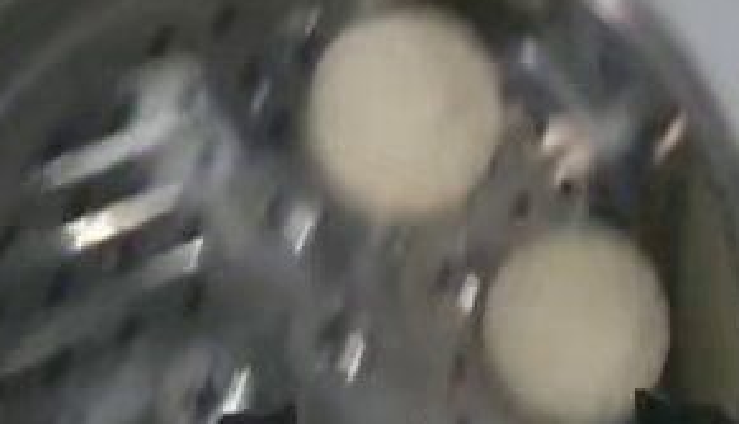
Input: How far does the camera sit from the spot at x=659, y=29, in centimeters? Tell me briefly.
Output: The spot at x=659, y=29 lies at roughly 29.0cm from the camera.
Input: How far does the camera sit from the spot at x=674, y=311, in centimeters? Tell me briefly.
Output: The spot at x=674, y=311 lies at roughly 32.1cm from the camera.
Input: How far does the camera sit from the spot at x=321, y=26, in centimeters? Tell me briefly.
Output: The spot at x=321, y=26 lies at roughly 33.8cm from the camera.
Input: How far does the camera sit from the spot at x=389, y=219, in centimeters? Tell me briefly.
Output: The spot at x=389, y=219 lies at roughly 33.4cm from the camera.
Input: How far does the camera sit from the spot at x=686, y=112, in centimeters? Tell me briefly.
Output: The spot at x=686, y=112 lies at roughly 30.5cm from the camera.
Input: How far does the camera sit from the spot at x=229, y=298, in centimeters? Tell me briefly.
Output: The spot at x=229, y=298 lies at roughly 31.8cm from the camera.
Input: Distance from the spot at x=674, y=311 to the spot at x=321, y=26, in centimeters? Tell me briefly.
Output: Between the spot at x=321, y=26 and the spot at x=674, y=311, the distance is 18.0cm.
